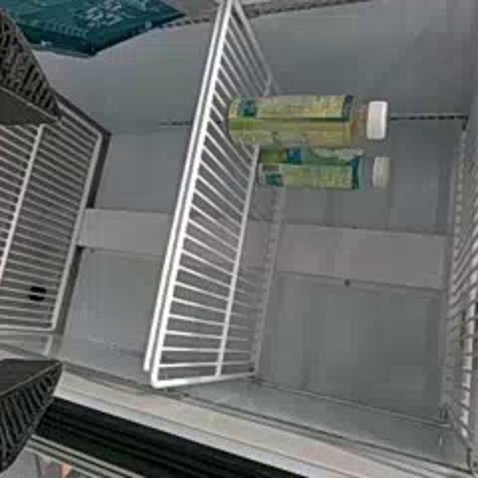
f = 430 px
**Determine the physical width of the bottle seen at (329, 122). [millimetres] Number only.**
54

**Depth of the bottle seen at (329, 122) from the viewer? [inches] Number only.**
18.3

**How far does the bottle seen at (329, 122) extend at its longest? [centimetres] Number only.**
17.6

